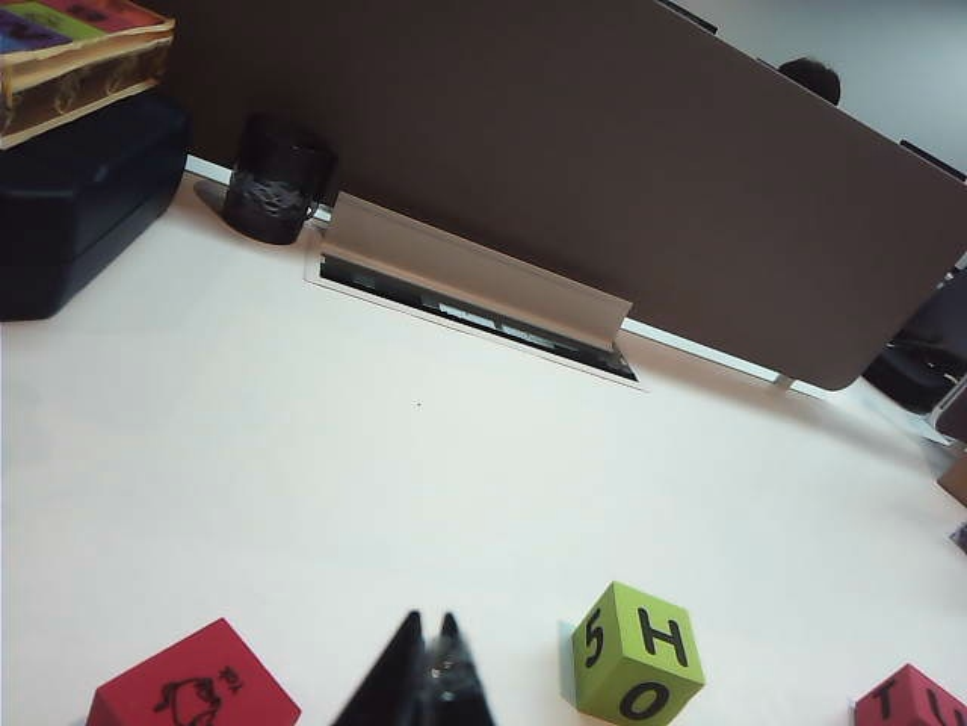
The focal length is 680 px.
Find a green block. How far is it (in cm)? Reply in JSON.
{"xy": [636, 655], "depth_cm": 35.7}
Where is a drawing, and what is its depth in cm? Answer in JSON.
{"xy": [194, 690], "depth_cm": 24.3}
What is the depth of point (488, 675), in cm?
36.7
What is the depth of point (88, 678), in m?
0.280
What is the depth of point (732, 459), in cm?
72.6
